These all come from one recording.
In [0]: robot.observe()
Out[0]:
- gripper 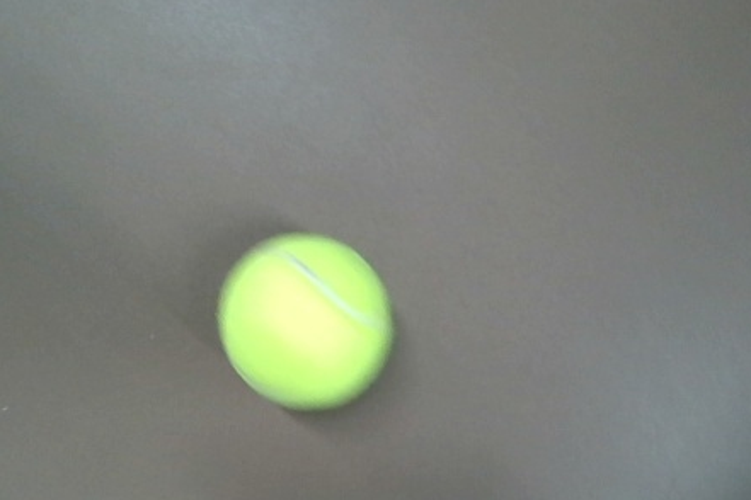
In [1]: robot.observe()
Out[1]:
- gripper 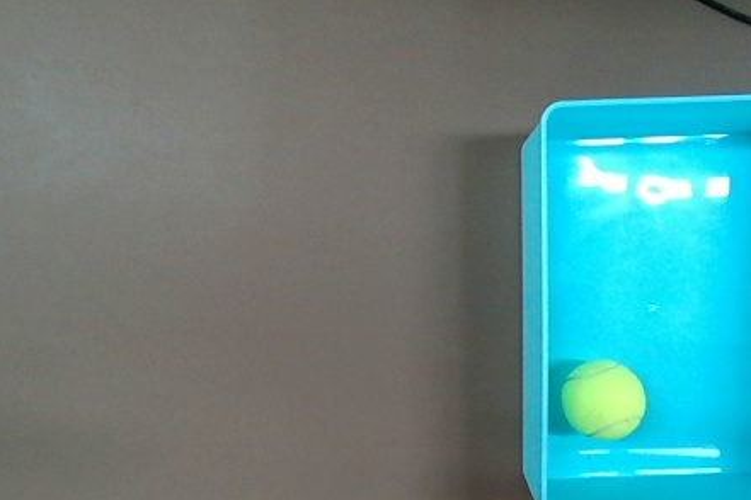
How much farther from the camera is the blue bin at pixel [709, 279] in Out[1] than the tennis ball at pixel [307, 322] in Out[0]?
31.4 centimetres.
